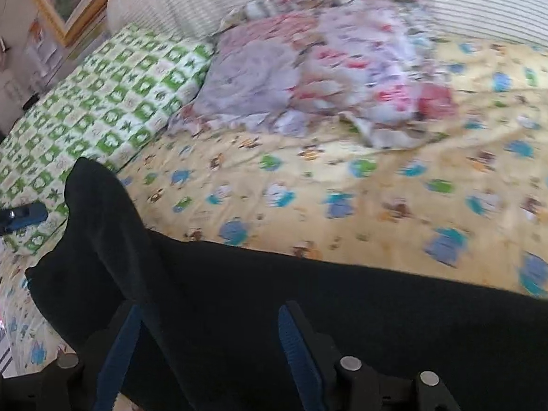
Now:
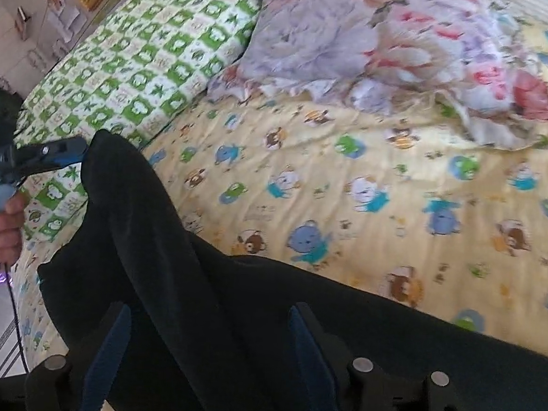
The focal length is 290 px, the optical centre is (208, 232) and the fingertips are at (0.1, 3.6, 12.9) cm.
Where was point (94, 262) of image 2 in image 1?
[73, 266]
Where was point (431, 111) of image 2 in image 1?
[339, 129]
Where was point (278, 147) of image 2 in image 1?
[218, 168]
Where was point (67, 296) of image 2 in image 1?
[51, 293]
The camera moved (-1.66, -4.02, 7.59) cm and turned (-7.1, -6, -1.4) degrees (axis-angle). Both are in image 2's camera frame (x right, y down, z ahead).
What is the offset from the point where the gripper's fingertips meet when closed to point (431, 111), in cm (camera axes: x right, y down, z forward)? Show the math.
Match in image 1: (339, 129)
Lens distortion: too large to triangulate
Depth ≈ 18.1 cm
Right of the camera ≈ 19.7 cm
Down from the camera ≈ -10.6 cm
From the fingertips = (right, down, depth) − fingertips = (19.7, -10.6, 18.1) − (0.1, 3.6, 12.9) = (19.6, -14.2, 5.2) cm
Is that point where the fingertips would close? no
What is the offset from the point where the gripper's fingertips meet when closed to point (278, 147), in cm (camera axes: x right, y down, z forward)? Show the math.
Match in image 1: (218, 168)
Lens distortion: too large to triangulate
Depth ≈ 26.9 cm
Right of the camera ≈ 6.9 cm
Down from the camera ≈ -8.2 cm
From the fingertips = (right, down, depth) − fingertips = (6.9, -8.2, 26.9) − (0.1, 3.6, 12.9) = (6.8, -11.8, 14.0) cm
Is that point where the fingertips would close? no
